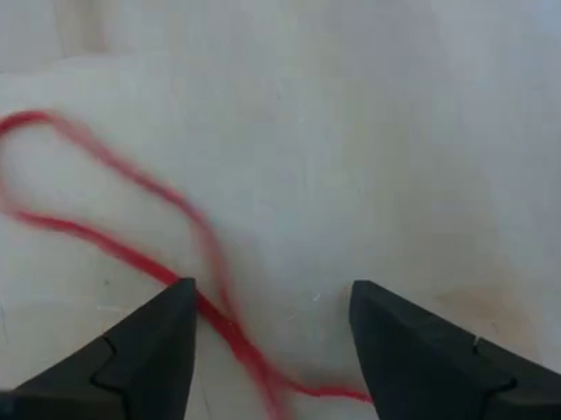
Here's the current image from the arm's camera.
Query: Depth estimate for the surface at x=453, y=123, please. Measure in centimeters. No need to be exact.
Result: 12 cm
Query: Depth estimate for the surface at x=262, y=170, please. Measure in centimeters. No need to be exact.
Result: 12 cm
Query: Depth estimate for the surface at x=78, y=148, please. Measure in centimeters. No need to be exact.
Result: 11 cm
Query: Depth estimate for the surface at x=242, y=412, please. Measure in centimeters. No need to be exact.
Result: 11 cm
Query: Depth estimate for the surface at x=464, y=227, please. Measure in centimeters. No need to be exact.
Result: 12 cm
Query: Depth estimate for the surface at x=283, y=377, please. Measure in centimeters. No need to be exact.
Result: 12 cm
